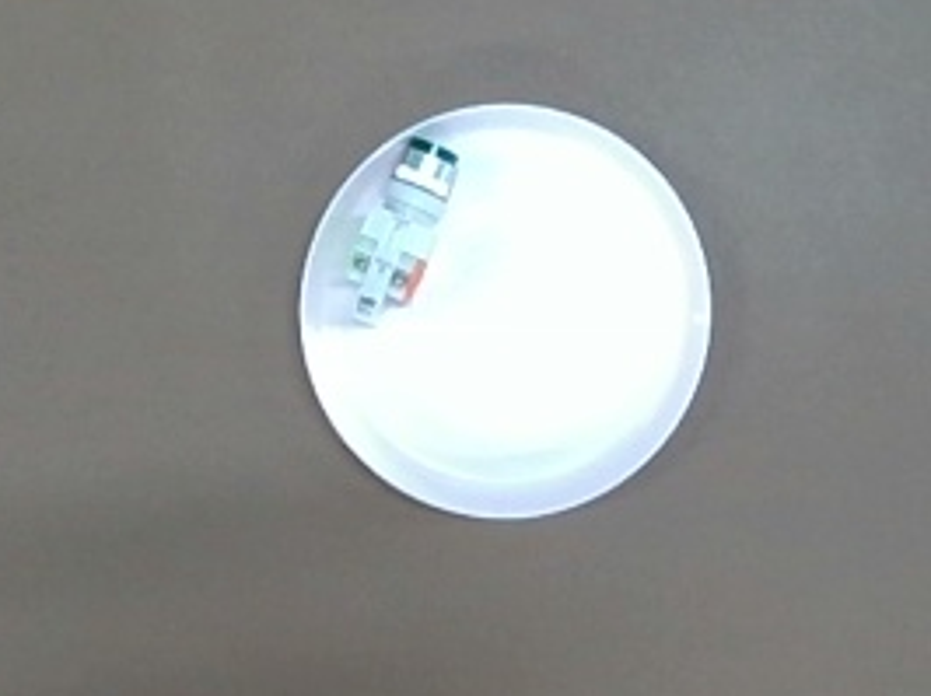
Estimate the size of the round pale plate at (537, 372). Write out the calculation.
Actual size ≈ 18.3 cm
Opposite edges: (505, 106), (505, 515)
Size in pixels = 515 - 106 = 409 px
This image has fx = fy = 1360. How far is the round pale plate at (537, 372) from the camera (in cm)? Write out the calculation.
Depth = focal length * actual size / size in pixels = 1360 * 18.3 / 409 = 60.9 cm
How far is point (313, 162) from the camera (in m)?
0.614
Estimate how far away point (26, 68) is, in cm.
61.1
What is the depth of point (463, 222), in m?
0.613
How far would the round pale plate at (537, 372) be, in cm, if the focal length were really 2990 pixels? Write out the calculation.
Depth = focal length * actual size / size in pixels = 2990 * 18.3 / 409 = 133.8 cm
